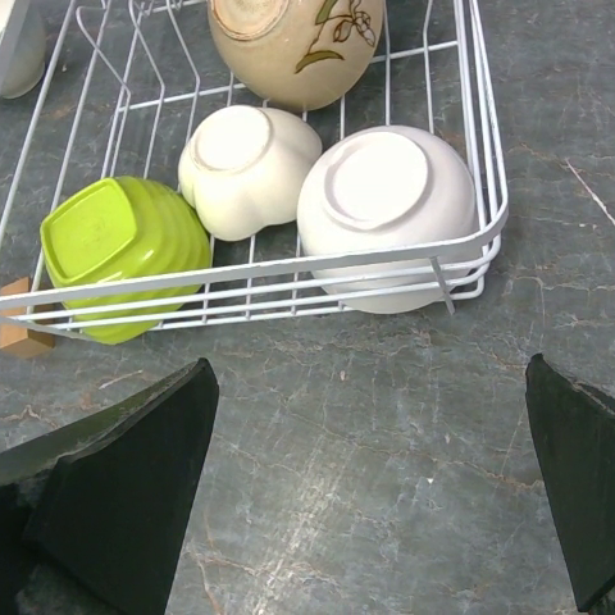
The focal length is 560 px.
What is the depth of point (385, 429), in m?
0.314
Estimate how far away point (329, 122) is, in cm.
41.5
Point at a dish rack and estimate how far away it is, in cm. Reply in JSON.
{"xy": [164, 41], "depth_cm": 50.1}
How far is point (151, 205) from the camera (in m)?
0.337
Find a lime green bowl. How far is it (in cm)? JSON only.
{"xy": [123, 233], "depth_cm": 32.3}
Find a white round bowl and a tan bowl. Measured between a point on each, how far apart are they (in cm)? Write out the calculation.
White round bowl: pixel (251, 153), depth ~ 33.2 cm
Tan bowl: pixel (296, 45), depth ~ 32.8 cm
Offset in the image plane ~ 6.9 cm
Depth offset = 33.2 - 32.8 = 0.4 cm
Total distance = sqrt(offset in the image plane**2 + depth offset**2) = sqrt(6.9**2 + 0.4**2) = 6.9 cm
